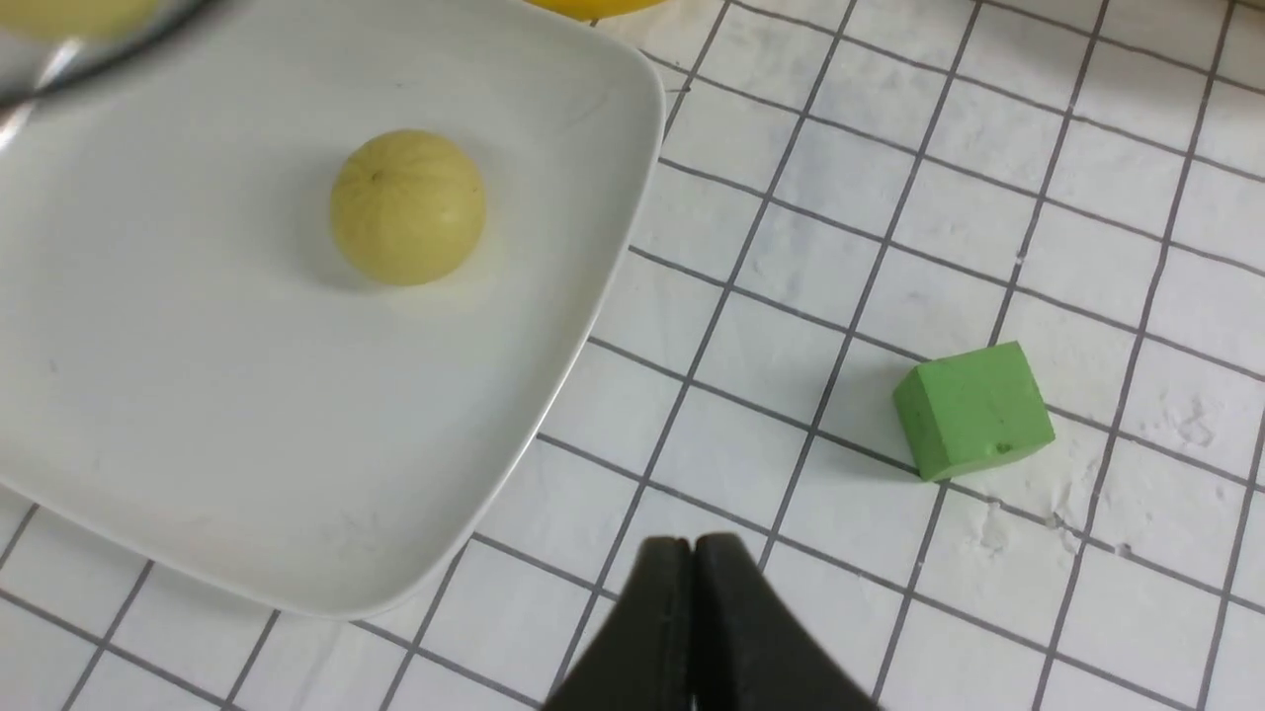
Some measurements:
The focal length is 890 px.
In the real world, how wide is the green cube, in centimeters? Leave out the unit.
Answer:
4.5
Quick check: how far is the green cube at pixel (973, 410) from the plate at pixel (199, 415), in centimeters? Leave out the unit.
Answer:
26.6
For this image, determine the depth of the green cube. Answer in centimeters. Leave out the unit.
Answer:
28.4
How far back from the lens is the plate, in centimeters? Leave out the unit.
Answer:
32.1
